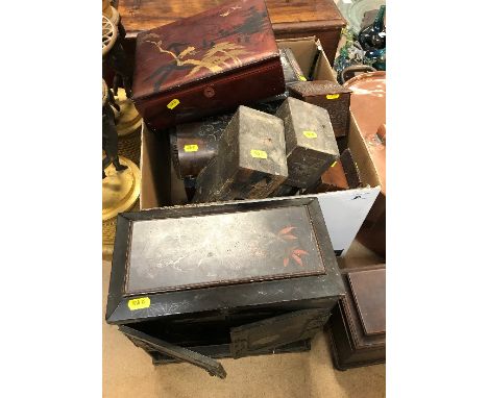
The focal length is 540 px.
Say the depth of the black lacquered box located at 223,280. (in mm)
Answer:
approx. 769 mm
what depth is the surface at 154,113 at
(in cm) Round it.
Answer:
approx. 94 cm
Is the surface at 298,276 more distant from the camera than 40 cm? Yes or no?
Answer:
yes
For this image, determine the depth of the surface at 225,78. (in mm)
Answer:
approx. 898 mm
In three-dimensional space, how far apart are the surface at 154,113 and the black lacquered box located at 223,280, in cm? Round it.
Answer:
approx. 34 cm
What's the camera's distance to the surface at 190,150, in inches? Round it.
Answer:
approx. 36 in
